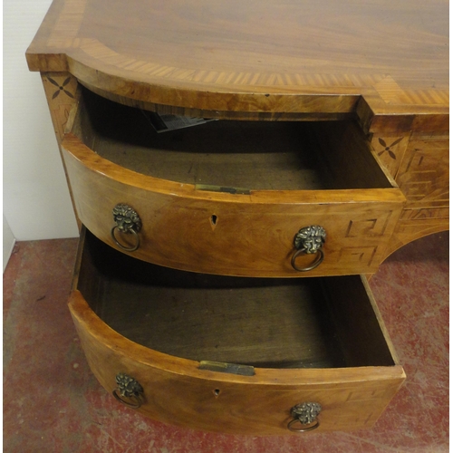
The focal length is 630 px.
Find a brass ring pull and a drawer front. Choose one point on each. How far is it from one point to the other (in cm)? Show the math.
Brass ring pull: at (126, 226), depth ≈ 82.9 cm
Drawer front: at (232, 221), depth ≈ 79.8 cm
Gap in the image plane ≈ 14.0 cm
Depth gap = 82.9 - 79.8 = 3.1 cm
Total distance = √(gap in the image plane² + depth gap²) = √(14.0² + 3.1²) = 14.3 cm
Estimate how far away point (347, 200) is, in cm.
78.9
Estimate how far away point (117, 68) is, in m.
0.865
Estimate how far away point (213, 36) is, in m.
0.950
